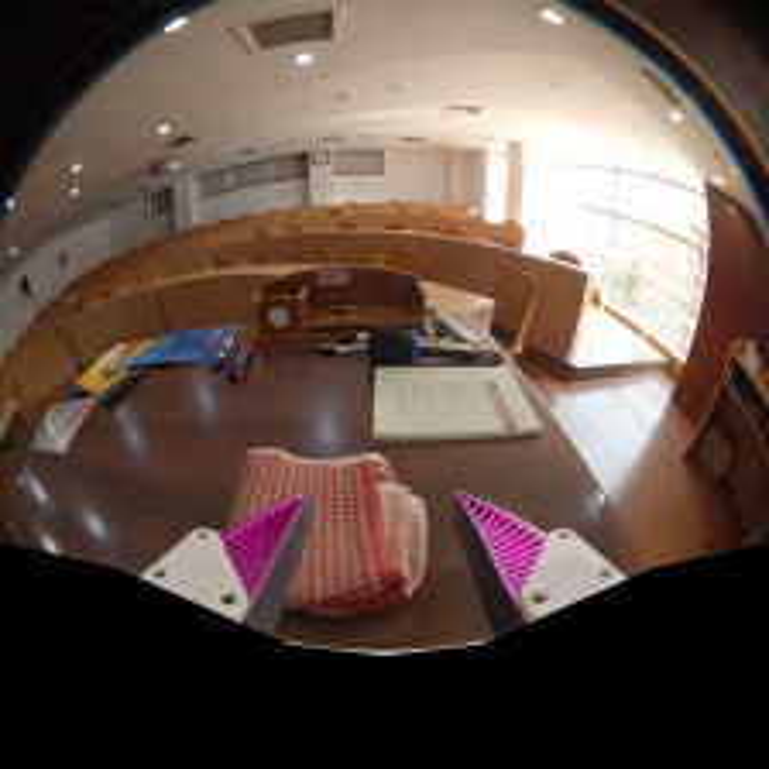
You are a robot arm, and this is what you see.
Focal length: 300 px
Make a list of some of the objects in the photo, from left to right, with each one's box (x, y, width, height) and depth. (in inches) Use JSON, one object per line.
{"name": "blue booklet", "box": [134, 326, 103, 41], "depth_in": 26.1}
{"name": "wooden chair", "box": [206, 254, 27, 17], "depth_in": 111.9}
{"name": "red checkered cloth", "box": [227, 450, 199, 165], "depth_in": 9.0}
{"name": "wooden desk organizer", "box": [251, 268, 175, 72], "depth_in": 28.5}
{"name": "wooden chair", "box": [306, 247, 30, 17], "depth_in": 97.8}
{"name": "black gooseneck microphone", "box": [367, 326, 134, 38], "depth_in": 21.9}
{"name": "white book", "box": [374, 367, 168, 76], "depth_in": 18.3}
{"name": "wooden chair", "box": [378, 244, 44, 34], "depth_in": 94.8}
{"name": "wooden chair", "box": [491, 271, 48, 86], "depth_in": 73.1}

